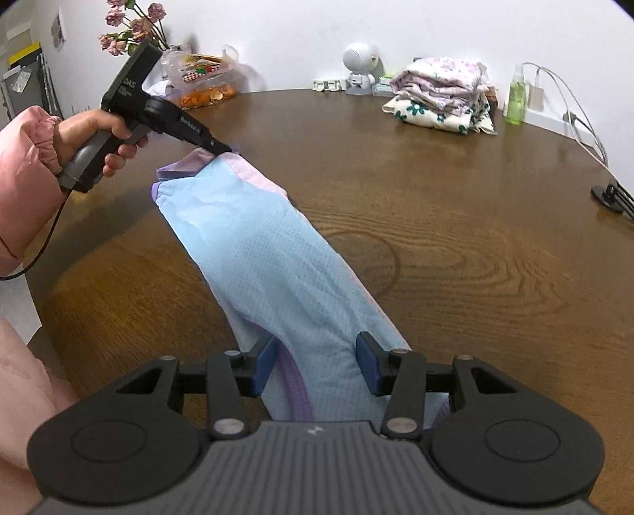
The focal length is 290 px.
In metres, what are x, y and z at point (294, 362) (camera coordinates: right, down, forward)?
(-0.012, 0.048, 0.150)

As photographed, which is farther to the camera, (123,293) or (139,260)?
(139,260)

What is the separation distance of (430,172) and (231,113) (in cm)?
54.0

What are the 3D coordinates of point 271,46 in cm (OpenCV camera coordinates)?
(-13.5, -65.1, 67.5)

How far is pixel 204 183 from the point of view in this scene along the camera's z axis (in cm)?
31.3

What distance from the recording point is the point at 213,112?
0.676 metres

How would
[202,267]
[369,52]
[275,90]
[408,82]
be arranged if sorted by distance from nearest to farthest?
[202,267]
[408,82]
[369,52]
[275,90]

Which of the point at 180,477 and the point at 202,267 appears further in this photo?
the point at 202,267

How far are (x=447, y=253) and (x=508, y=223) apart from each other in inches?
3.29

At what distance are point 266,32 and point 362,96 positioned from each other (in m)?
0.392

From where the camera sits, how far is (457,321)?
0.570ft

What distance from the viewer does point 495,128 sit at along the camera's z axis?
1.328 ft

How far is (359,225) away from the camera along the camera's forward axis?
0.251 metres

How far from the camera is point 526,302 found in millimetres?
173

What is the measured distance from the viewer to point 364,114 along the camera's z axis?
0.479 meters

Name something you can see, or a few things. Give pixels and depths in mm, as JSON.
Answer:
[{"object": "green spray bottle", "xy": [516, 95], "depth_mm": 390}, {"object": "snack bag", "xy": [202, 79], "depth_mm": 706}, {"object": "brown wooden table", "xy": [455, 222], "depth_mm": 241}]

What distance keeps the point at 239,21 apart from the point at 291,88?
0.299 metres

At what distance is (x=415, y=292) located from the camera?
0.638 feet
